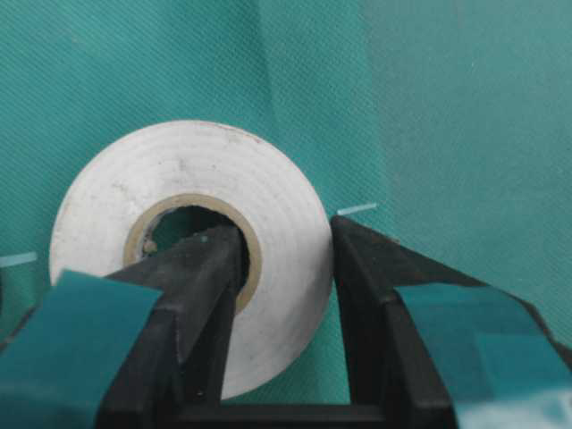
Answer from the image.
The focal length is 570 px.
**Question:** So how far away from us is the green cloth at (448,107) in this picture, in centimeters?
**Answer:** 17.1 centimeters

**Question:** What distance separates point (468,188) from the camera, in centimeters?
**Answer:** 17.4 centimeters

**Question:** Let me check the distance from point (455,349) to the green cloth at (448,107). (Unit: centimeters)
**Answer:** 11.5 centimeters

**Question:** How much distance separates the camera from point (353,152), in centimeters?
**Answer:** 16.9 centimeters

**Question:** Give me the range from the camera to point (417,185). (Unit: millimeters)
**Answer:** 172 millimeters

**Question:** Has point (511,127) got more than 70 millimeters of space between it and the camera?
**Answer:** yes

